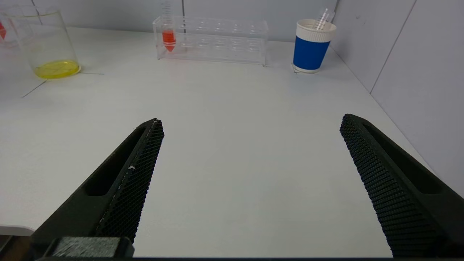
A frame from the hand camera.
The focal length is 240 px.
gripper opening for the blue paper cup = 6.3 cm
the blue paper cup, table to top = 8.9 cm
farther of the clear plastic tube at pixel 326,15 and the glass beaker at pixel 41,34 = the clear plastic tube
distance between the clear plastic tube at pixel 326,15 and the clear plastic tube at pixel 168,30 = 37.7 cm
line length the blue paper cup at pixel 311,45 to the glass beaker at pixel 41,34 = 46.8 cm
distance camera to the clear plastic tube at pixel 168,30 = 49.5 cm
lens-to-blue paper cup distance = 45.7 cm
